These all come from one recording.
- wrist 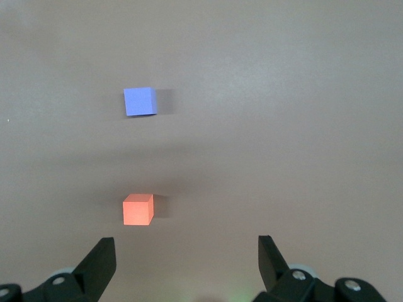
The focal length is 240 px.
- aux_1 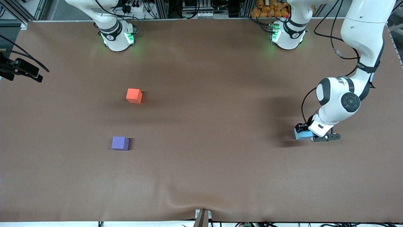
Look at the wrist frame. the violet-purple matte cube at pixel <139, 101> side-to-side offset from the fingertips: Left: 12.6 cm
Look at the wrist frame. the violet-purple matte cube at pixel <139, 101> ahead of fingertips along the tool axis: 39.9 cm
